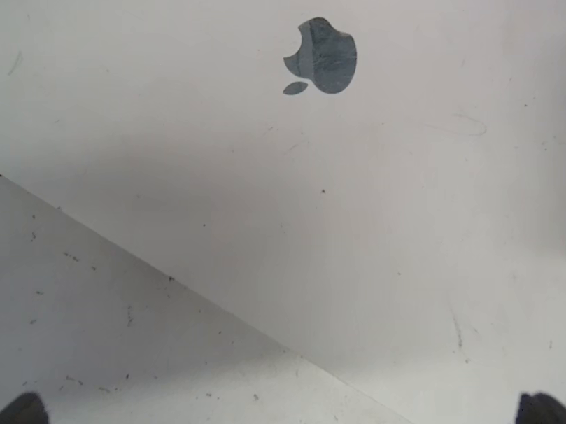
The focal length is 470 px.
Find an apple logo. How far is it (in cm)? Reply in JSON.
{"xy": [322, 63], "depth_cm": 20.4}
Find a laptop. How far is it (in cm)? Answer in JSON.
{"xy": [219, 31], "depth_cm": 20.0}
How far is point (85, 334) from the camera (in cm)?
18.0
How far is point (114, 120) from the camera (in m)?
0.19
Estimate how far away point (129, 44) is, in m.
0.19
